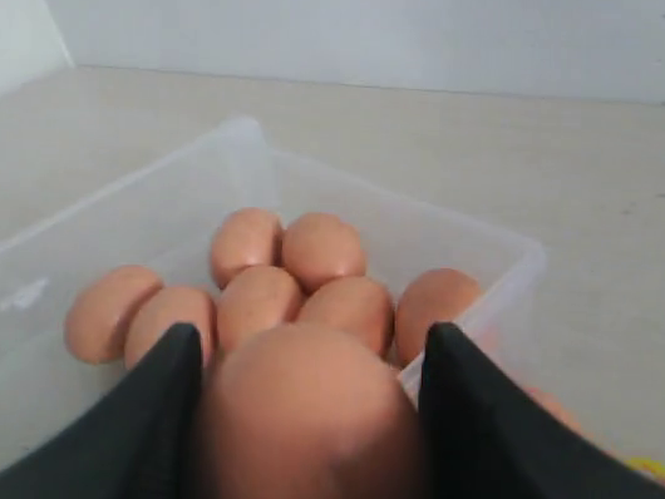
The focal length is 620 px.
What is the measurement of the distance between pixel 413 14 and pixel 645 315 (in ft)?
1.08

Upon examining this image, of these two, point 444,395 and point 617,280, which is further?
point 617,280

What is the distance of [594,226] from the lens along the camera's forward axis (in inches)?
14.39

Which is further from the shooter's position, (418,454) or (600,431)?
(600,431)

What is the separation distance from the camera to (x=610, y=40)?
0.45 metres

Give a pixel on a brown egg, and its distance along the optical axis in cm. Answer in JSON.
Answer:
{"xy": [301, 431], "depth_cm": 9.0}

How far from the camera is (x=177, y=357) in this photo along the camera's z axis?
10.0cm

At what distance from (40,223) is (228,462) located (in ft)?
1.10

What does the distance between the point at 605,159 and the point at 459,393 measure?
37.2 centimetres

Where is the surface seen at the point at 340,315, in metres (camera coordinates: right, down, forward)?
(0.004, 0.029, 0.279)

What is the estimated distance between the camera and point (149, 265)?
0.42 metres

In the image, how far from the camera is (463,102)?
539mm

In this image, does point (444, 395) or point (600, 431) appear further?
point (600, 431)

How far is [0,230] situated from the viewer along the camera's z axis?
509 millimetres

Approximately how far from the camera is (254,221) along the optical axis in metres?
0.35

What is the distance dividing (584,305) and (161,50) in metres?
0.61

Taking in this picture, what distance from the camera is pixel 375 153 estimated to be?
494mm

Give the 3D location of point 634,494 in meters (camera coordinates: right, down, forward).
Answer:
(0.032, 0.026, 0.069)
